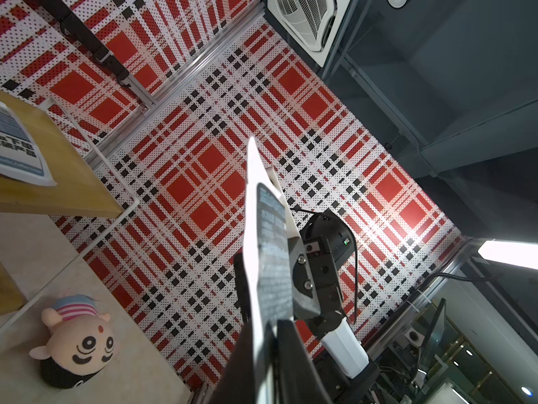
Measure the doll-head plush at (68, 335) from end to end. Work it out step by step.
Physical span ≈ 14.8 cm
Opposite edges: (49, 308), (95, 374)
Span in the image = √((95 − 49)² + (374 − 308)²) = 80 px
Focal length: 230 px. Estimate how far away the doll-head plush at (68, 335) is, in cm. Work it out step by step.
Depth = focal length × physical span / span in the image = 230 × 14.8 / 80 = 42.5 cm
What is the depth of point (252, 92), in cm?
79.6
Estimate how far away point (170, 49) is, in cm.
67.3
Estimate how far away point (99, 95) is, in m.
0.624
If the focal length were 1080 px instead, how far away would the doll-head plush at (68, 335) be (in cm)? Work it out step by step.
Depth = focal length × physical span / span in the image = 1080 × 14.8 / 80 = 199.8 cm
